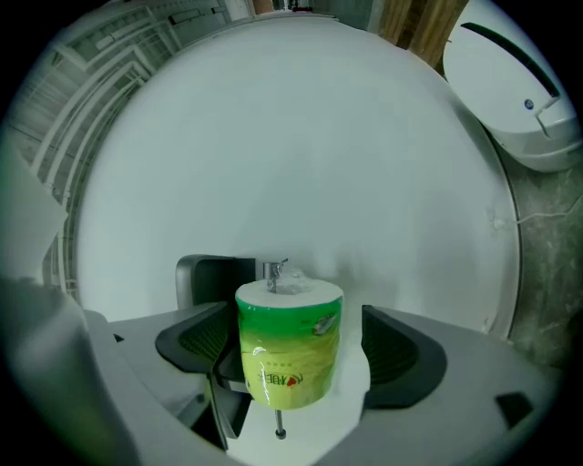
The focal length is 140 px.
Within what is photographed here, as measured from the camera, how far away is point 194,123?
226 mm

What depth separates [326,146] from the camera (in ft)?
0.638

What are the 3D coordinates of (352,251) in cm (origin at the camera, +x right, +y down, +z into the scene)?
(8.5, 2.5, 17.9)

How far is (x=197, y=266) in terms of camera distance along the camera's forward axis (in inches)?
4.15

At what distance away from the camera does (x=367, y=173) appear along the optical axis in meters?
0.186

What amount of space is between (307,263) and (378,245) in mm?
105

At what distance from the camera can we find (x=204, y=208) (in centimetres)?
20.1

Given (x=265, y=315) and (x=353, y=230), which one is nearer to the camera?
(x=265, y=315)

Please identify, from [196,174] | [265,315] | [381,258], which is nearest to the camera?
[265,315]

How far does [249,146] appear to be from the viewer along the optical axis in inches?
8.07

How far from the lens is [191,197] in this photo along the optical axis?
0.205 metres

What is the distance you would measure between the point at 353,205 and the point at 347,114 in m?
0.183

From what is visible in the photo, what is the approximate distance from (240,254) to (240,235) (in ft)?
0.091

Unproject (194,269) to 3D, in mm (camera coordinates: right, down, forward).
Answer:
(-83, 31, 101)

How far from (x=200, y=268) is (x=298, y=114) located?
0.284 m

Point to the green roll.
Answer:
(290, 350)

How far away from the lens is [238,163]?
0.668ft
